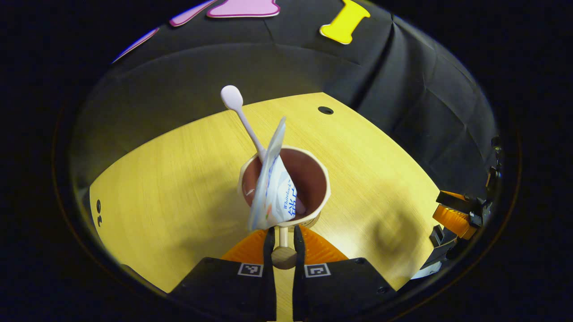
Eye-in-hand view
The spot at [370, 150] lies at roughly 0.340 m from the camera.
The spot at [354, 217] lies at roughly 0.223 m from the camera.
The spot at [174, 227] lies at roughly 0.171 m from the camera.
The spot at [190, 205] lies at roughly 0.205 m from the camera.
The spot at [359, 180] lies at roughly 0.278 m from the camera.
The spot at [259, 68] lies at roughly 0.291 m from the camera.
